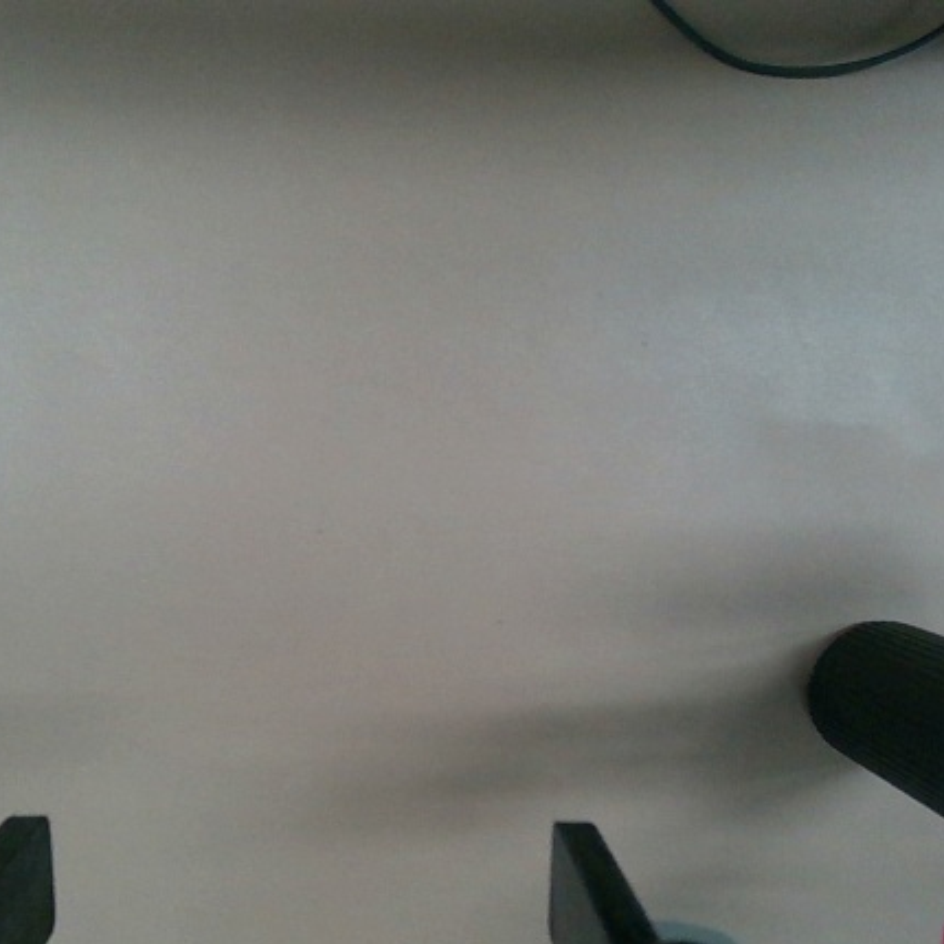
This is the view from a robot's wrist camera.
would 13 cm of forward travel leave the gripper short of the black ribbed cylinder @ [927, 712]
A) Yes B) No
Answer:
A) Yes
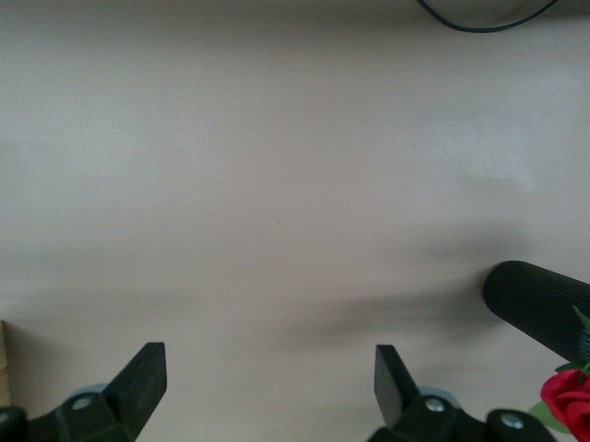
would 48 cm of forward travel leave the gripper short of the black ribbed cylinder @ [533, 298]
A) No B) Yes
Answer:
A) No
